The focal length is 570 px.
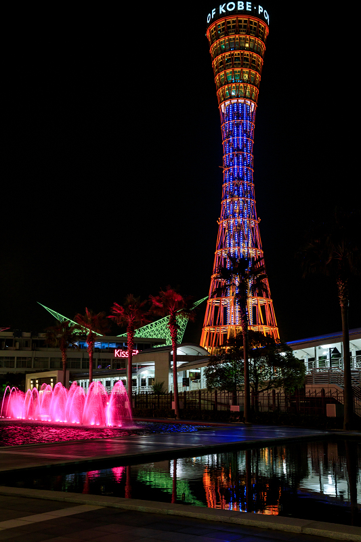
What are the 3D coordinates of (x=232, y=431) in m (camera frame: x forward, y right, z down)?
(26.44, 2.42, 7.44)

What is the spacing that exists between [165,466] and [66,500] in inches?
210

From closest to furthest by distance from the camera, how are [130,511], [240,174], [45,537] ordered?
[45,537] < [130,511] < [240,174]

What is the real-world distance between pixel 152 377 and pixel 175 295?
120ft

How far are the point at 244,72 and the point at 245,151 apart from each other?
1208 cm

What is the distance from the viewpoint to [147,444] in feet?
63.2

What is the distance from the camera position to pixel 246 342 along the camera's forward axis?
36062 millimetres

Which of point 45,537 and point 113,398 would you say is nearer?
point 45,537

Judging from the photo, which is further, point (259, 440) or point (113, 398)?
point (113, 398)

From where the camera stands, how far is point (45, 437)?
24.2 meters

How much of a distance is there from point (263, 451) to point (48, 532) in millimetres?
11870

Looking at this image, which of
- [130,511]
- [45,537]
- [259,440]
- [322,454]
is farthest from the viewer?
[259,440]

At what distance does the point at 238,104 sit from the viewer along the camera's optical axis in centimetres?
7681

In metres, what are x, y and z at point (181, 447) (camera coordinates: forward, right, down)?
(17.70, 0.02, 5.48)

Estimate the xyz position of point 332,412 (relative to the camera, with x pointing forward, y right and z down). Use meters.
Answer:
(30.92, 8.24, 7.67)

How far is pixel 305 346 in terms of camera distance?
46.7 metres

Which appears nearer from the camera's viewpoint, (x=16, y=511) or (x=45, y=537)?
(x=45, y=537)

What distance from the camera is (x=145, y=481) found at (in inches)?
477

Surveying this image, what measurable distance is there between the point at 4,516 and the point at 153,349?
211ft

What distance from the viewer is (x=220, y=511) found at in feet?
28.0

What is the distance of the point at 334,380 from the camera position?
40.3 metres

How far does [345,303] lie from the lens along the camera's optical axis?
3030cm

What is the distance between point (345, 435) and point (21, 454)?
45.9 ft
